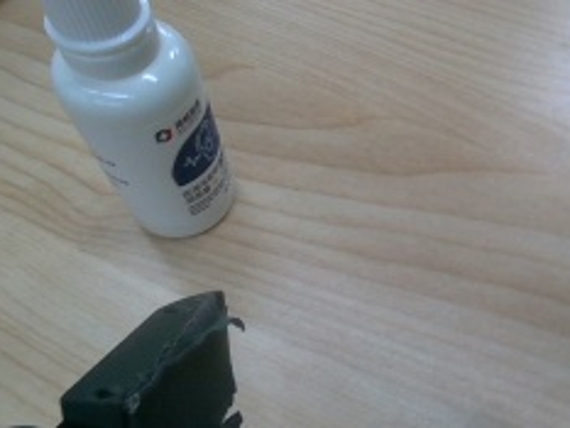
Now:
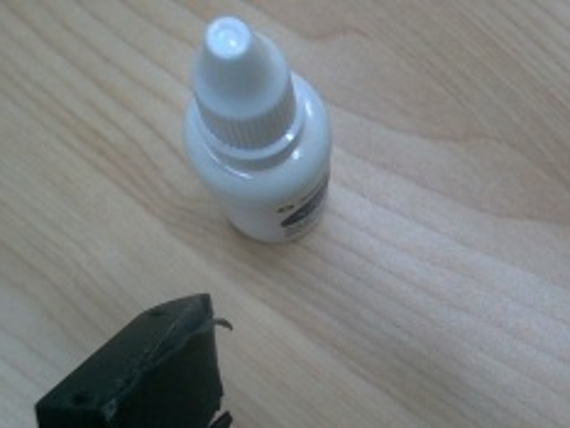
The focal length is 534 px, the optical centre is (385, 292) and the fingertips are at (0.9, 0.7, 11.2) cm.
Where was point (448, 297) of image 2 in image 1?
[380, 253]
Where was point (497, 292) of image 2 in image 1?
[430, 239]
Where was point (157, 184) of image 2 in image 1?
[67, 212]
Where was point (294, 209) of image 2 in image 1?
[176, 142]
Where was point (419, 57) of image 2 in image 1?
[302, 73]
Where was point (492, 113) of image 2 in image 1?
[379, 99]
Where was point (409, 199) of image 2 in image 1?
[316, 178]
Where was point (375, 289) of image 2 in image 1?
[300, 261]
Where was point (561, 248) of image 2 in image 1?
[477, 189]
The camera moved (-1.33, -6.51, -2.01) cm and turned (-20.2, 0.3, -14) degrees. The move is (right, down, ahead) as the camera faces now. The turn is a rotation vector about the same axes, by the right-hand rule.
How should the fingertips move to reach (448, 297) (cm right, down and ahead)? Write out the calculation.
In image 1: (380, 253)
Lens distortion: small
Without the rotation = (380, 253) rotated by (20.2, -0.3, 14) degrees = (412, 52)
Disparity in y = 52 - 297 = -245 px
Pixels from centre = 52 - 292 = -240 px
Depth = (focal length * move down - pixels from centre * move ahead) / disparity = (534 * (-6.51) - (-240) * (-2.01)) / (-245) = (-3476.34 - 482.4) / (-245) = -3958.74 / (-245) = 16.2 cm
Right of the camera = (x - centre x) * depth / focal length = (448 - 385) * 16.2 / 534 = 1.9 cm
Down from the camera = (y - centre y) * depth / focal length = (297 - 292) * 16.2 / 534 = 0.2 cm
From the fingertips = (right, down, depth) - fingertips = (1.9, 0.2, 16.2) - (0.9, 0.7, 11.2) = (1.0, -0.5, 5.0) cm
If I closed now, would that point be between the fingertips? no
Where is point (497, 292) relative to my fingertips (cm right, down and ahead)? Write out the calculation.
In image 1: (430, 239)
Lens distortion: small
Without the rotation = (430, 239) rotated by (20.2, -0.3, 14) degrees = (469, 49)
Disparity in y = 49 - 292 = -243 px
Pixels from centre = 49 - 292 = -243 px
Depth = (focal length * move down - pixels from centre * move ahead) / disparity = (534 * (-6.51) - (-243) * (-2.01)) / (-243) = (-3476.34 - 488.43) / (-243) = -3964.77 / (-243) = 16.3 cm
Right of the camera = (x - centre x) * depth / focal length = (497 - 385) * 16.3 / 534 = 3.4 cm
Down from the camera = (y - centre y) * depth / focal length = (292 - 292) * 16.3 / 534 = 0.0 cm
From the fingertips = (right, down, depth) - fingertips = (3.4, 0.0, 16.3) - (0.9, 0.7, 11.2) = (2.5, -0.7, 5.1) cm
If I closed now, would that point be between the fingertips? no
